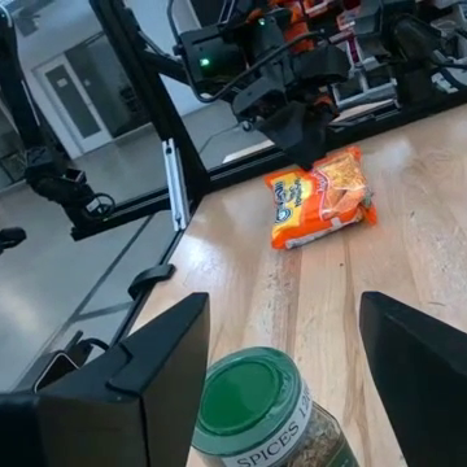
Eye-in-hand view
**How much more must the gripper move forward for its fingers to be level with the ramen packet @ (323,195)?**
It's 31.9 cm.

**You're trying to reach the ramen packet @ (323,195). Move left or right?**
Right, no doubt.

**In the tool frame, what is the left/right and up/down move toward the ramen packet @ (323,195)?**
Go 7.0 cm right and 5.6 cm down.

